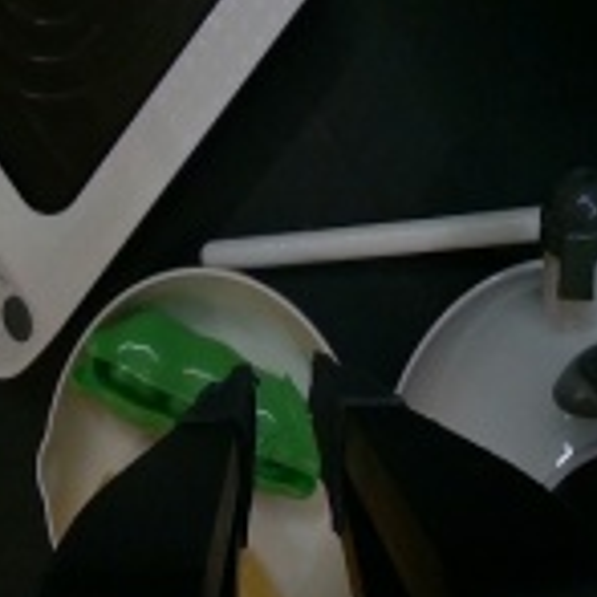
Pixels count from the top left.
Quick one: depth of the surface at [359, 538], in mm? about 119 mm
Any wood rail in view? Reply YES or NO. NO
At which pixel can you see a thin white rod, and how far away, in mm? [400, 233], 233 mm
